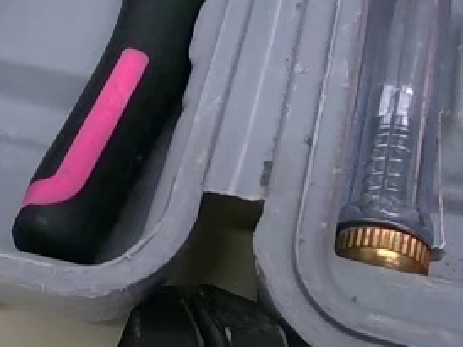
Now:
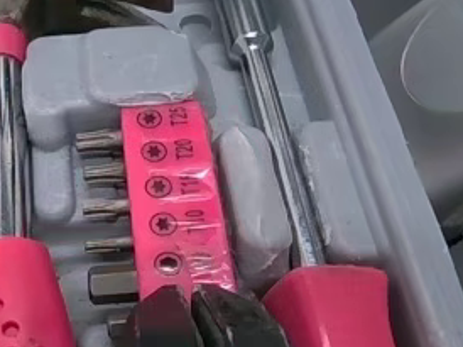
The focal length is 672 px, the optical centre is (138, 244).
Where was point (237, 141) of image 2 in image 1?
out of view
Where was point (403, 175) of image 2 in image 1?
out of view
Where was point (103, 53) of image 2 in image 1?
out of view
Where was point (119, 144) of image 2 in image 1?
out of view
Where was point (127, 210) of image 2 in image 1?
out of view
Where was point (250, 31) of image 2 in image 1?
out of view
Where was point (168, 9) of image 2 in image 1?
out of view
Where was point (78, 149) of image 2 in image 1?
out of view
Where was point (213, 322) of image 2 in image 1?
on the gripper
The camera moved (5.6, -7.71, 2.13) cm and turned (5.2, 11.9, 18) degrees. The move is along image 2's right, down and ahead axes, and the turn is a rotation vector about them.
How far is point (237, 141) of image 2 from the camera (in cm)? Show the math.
Same point in image 1: out of view, so can't triangulate
Depth by eye ≈ 12.2 cm
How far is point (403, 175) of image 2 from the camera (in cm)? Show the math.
Same point in image 1: out of view, so can't triangulate
Depth by eye ≈ 11.4 cm
